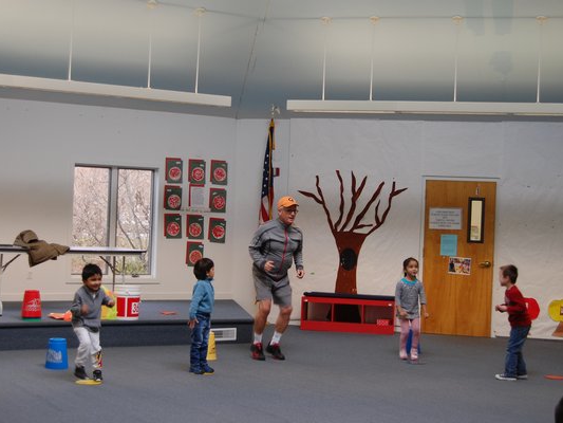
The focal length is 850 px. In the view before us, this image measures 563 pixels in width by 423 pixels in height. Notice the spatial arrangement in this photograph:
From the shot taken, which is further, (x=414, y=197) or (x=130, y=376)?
(x=414, y=197)

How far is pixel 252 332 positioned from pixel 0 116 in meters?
4.01

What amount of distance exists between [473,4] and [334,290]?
4.19m

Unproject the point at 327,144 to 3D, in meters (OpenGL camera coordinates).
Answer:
(0.61, 0.87, -11.10)

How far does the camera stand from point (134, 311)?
29.4 ft

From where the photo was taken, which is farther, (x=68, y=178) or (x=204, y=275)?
(x=68, y=178)

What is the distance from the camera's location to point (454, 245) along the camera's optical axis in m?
10.8

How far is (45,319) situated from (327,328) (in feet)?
11.9

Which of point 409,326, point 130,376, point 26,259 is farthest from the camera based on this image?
point 26,259

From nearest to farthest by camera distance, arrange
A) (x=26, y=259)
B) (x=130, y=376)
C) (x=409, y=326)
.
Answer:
(x=130, y=376)
(x=409, y=326)
(x=26, y=259)

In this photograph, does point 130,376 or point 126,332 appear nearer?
point 130,376

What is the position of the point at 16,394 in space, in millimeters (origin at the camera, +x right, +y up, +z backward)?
(-1978, -1368, -6342)

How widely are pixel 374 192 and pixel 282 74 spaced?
6.50 feet

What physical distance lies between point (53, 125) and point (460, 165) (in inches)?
201

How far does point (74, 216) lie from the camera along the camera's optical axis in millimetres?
10773

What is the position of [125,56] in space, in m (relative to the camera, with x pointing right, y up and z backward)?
(-1.81, 1.80, -9.87)

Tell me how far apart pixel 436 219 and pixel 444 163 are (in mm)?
721

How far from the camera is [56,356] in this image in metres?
7.45

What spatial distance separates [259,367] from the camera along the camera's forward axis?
26.0 feet

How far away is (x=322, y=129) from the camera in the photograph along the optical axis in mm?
11119

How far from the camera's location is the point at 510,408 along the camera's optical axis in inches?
258

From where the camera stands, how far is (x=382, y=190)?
1105 cm

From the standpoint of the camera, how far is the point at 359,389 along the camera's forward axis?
7.02m
